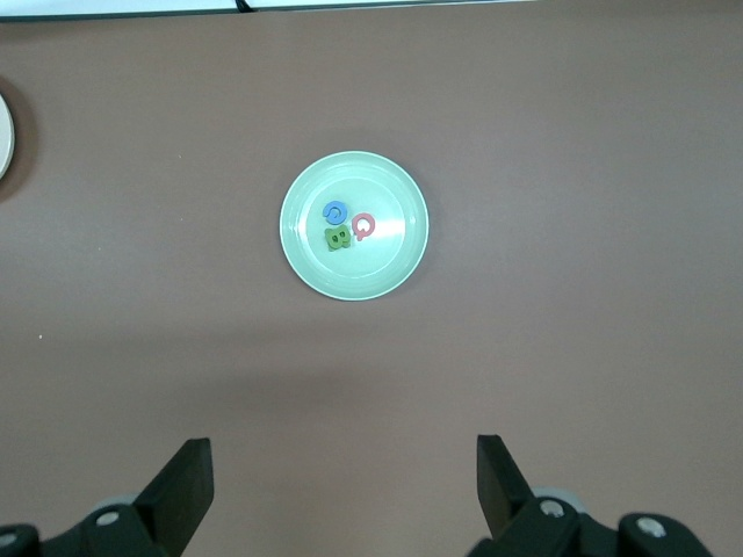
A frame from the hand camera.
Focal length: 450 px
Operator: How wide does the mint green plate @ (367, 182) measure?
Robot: It's about 19.7 centimeters across.
